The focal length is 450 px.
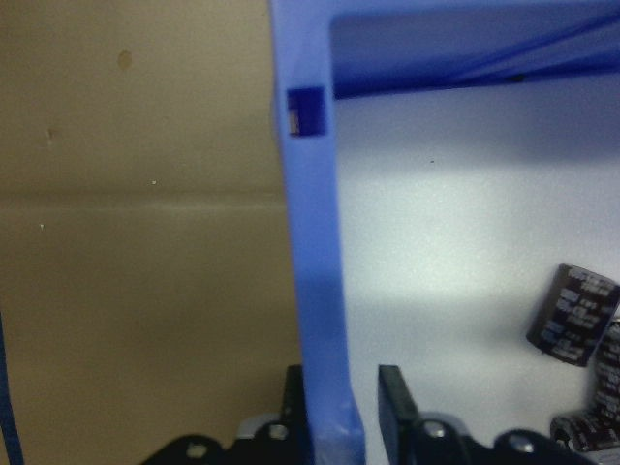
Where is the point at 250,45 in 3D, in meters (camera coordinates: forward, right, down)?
(0.238, -0.034, -0.099)

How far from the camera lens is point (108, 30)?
237 mm

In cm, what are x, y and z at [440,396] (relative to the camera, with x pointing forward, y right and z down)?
(25.3, 7.1, 9.3)

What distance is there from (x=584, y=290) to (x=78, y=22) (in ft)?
0.966

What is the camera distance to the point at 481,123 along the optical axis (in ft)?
0.731

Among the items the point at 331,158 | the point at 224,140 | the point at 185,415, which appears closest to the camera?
the point at 331,158

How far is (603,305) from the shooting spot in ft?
0.725

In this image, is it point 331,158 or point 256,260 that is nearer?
point 331,158

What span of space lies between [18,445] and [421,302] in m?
0.275

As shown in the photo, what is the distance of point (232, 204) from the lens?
0.841 feet

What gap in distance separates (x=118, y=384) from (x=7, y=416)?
0.256ft

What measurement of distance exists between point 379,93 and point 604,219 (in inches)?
5.32

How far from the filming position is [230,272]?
0.871 ft

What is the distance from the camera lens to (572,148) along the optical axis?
8.88 inches

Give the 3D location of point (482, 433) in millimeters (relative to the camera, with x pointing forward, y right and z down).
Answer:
(257, 97, 116)

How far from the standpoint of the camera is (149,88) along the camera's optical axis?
0.798 feet

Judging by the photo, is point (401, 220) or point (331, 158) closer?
point (331, 158)

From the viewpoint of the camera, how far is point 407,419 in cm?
12.1

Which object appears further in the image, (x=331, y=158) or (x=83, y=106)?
(x=83, y=106)

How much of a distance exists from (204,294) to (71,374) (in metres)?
0.101

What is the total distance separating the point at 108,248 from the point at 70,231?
0.079 feet

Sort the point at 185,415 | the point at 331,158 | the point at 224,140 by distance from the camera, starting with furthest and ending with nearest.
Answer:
the point at 185,415, the point at 224,140, the point at 331,158

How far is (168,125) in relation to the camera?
0.811 feet
